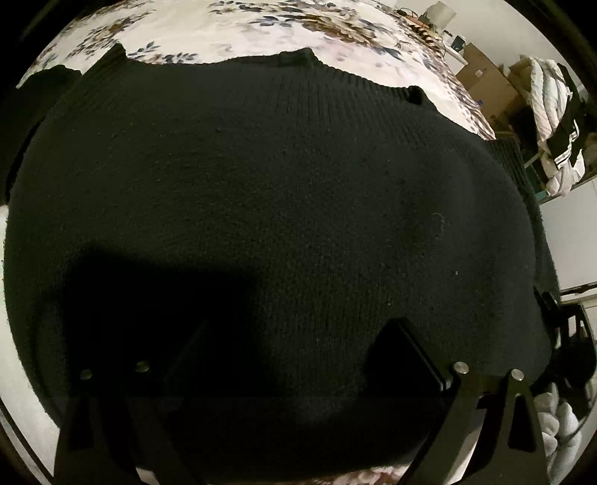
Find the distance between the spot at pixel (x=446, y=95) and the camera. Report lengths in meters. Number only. 0.257
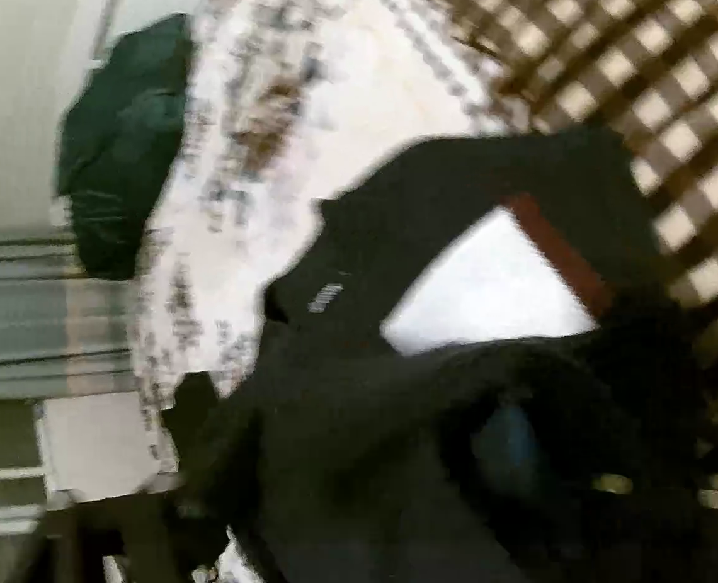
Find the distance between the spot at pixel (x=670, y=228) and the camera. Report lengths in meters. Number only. 0.137
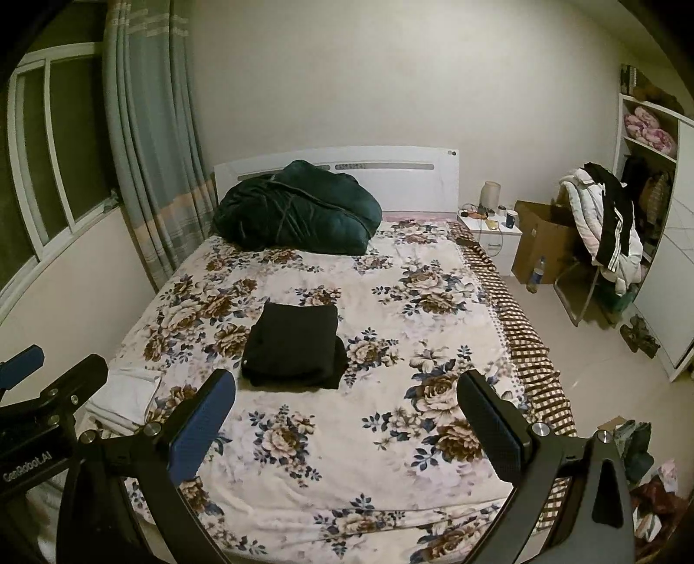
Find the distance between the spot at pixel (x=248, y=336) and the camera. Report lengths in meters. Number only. 0.939
